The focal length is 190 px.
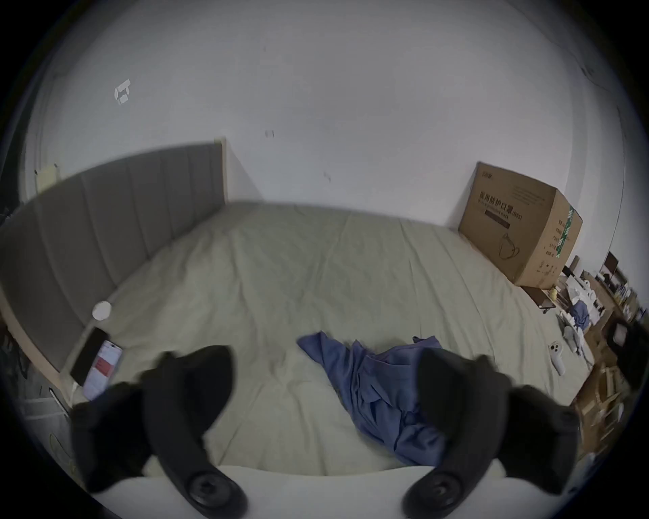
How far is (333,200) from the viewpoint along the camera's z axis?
3.460 feet

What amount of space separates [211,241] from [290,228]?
12.09 inches

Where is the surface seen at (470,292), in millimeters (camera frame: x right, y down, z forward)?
(476, 106, 508)

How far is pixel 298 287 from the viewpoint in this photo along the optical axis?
18.11 inches

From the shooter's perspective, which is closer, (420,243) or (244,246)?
(244,246)

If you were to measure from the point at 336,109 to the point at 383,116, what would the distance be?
247 millimetres

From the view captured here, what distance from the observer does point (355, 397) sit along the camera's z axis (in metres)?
0.24

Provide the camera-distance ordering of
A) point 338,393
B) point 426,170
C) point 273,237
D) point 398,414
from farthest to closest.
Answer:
1. point 426,170
2. point 273,237
3. point 338,393
4. point 398,414

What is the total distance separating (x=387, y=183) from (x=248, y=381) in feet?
3.53

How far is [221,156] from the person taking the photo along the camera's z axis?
2.772 feet

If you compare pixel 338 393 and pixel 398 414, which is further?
pixel 338 393

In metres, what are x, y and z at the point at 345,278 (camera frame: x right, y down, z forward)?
(0.057, 0.049, 0.508)

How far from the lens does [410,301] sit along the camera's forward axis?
0.46 metres

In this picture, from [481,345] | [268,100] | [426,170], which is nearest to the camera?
[481,345]

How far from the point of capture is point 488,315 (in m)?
0.42

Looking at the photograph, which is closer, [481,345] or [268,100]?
[481,345]

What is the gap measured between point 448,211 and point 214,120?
5.020 ft

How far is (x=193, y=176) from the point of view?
2.116 feet

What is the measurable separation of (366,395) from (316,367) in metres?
0.10

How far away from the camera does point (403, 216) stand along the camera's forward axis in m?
1.09

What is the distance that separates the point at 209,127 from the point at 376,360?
1.30m

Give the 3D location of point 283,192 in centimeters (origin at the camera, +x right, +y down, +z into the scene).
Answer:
(-23.5, -38.6, 103.6)

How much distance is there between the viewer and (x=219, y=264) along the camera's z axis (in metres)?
0.49
